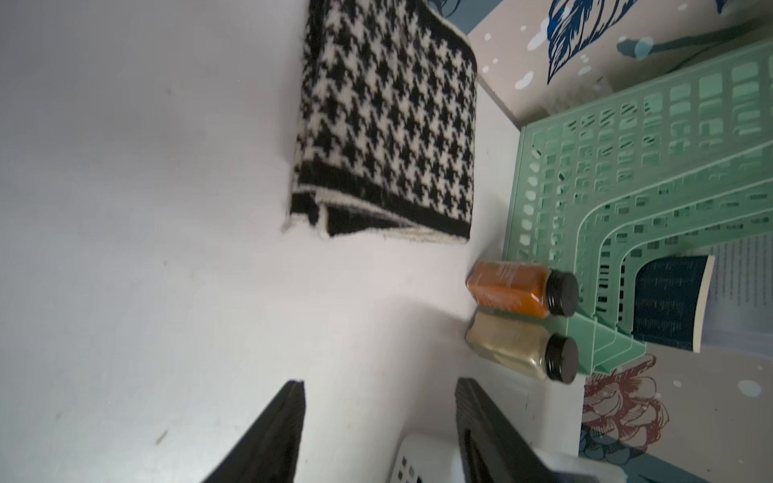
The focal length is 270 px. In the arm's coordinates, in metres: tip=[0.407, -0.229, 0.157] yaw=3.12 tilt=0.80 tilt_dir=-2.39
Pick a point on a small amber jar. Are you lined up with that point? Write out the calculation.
Small amber jar: pixel (527, 289)
Where the gripper would land if lowered vertically: (272, 315)
Gap right in the picture: about 0.228 m
Gap up in the picture: about 0.010 m
Picture right, in the arm's axes = (cos(yaw), sin(yaw)) = (cos(3.12), sin(3.12)) = (-1.000, 0.022)
Picture up, in the arm's axes = (-sin(yaw), cos(yaw)) = (-0.022, -1.000)
Move = gap right * picture right + gap up * picture up = 0.228 * (-1.000, 0.022) + 0.010 * (-0.022, -1.000) = (-0.228, -0.005) m
Target = tip + move = (0.407, -0.229) + (-0.228, -0.005) = (0.179, -0.234) m
Distance to move = sqrt((-0.228)^2 + (-0.005)^2) = 0.228 m
Lined up (within 0.02 m)? 0.228 >= 0.02, so no
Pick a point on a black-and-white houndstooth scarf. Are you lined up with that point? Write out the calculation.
Black-and-white houndstooth scarf: pixel (385, 148)
Where the gripper would land if lowered vertically: (272, 315)
Gap right in the picture: about 0.072 m
Gap up in the picture: about 0.125 m
Picture right, in the arm's axes = (cos(yaw), sin(yaw)) = (cos(3.12), sin(3.12)) = (-1.000, 0.022)
Picture up, in the arm's axes = (-sin(yaw), cos(yaw)) = (-0.022, -1.000)
Move = gap right * picture right + gap up * picture up = 0.072 * (-1.000, 0.022) + 0.125 * (-0.022, -1.000) = (-0.075, -0.123) m
Target = tip + move = (0.407, -0.229) + (-0.075, -0.123) = (0.332, -0.352) m
Distance to move = sqrt((-0.075)^2 + (-0.123)^2) = 0.144 m
Lined up (within 0.02 m)? 0.144 >= 0.02, so no
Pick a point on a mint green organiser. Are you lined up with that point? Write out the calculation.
Mint green organiser: pixel (645, 172)
Where the gripper would land if lowered vertically: (272, 315)
Gap right in the picture: about 0.337 m
Gap up in the picture: about 0.125 m
Picture right, in the arm's axes = (cos(yaw), sin(yaw)) = (cos(3.12), sin(3.12)) = (-1.000, 0.022)
Picture up, in the arm's axes = (-sin(yaw), cos(yaw)) = (-0.022, -1.000)
Move = gap right * picture right + gap up * picture up = 0.337 * (-1.000, 0.022) + 0.125 * (-0.022, -1.000) = (-0.340, -0.118) m
Target = tip + move = (0.407, -0.229) + (-0.340, -0.118) = (0.067, -0.347) m
Distance to move = sqrt((-0.340)^2 + (-0.118)^2) = 0.360 m
Lined up (within 0.02 m)? 0.360 >= 0.02, so no
